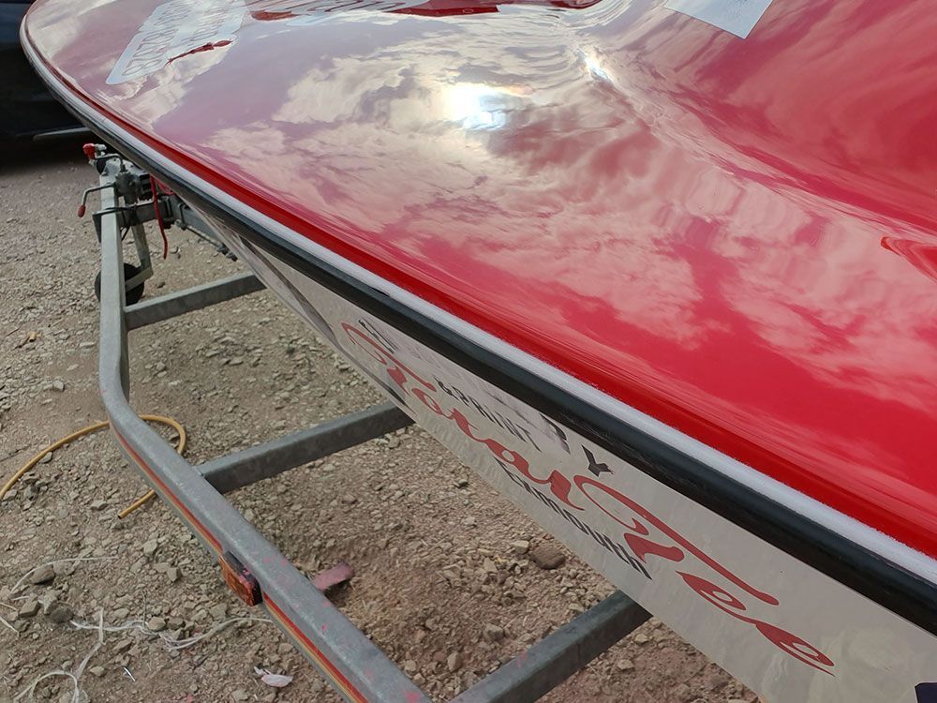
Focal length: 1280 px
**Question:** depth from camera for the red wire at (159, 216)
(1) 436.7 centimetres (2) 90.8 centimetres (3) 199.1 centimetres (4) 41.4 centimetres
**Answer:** 1

